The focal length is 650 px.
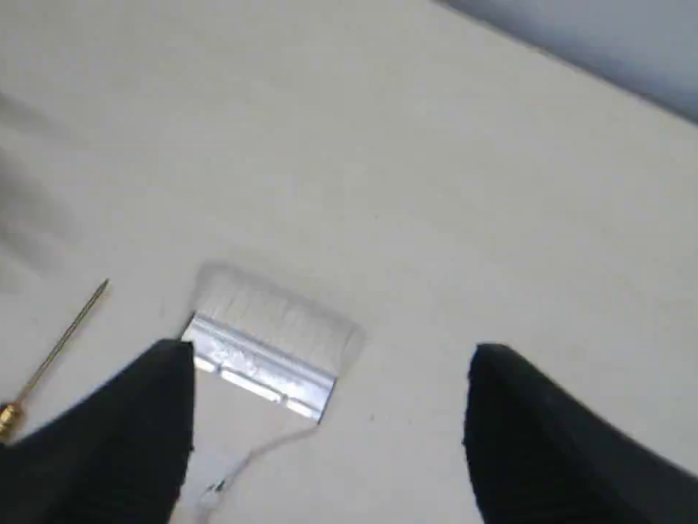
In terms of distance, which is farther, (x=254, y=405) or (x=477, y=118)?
(x=477, y=118)

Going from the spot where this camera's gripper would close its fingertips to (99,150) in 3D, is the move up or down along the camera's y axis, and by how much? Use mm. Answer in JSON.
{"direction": "up", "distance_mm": 93}

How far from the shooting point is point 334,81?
46.4cm

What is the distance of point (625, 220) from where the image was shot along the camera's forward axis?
47.7 centimetres

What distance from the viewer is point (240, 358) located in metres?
0.375

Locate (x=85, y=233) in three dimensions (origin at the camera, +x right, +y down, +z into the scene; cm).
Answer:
(-15.6, -1.7, 37.9)

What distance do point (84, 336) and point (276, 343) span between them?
10.7 centimetres

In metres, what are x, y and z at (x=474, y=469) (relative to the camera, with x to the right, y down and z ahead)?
(0.022, 0.037, 0.117)

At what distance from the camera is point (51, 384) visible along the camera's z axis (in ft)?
1.135

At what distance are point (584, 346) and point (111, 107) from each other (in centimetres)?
34.3

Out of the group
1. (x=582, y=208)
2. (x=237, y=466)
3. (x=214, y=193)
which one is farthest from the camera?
(x=582, y=208)

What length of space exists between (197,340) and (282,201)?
0.106 metres

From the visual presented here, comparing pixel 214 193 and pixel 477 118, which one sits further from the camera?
pixel 477 118

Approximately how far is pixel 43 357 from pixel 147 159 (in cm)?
13.6

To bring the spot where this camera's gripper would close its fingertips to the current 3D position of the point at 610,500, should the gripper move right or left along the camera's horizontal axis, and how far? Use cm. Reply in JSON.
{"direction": "right", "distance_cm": 3.0}

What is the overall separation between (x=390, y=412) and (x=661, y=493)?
0.320m

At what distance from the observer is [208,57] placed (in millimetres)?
445

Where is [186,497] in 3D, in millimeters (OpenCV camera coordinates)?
(-85, 123, 343)

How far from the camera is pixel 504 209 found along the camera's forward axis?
1.499ft

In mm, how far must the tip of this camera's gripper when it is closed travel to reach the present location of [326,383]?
265

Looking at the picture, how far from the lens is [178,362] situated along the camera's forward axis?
10.4 cm

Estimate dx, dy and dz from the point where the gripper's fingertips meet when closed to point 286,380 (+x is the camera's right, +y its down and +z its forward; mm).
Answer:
(-33, 45, 255)

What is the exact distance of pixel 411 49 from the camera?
0.491m

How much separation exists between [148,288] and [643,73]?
1.455ft

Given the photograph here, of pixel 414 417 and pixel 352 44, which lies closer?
pixel 414 417

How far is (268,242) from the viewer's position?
0.405 meters

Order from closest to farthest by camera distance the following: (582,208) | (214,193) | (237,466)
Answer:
(237,466), (214,193), (582,208)
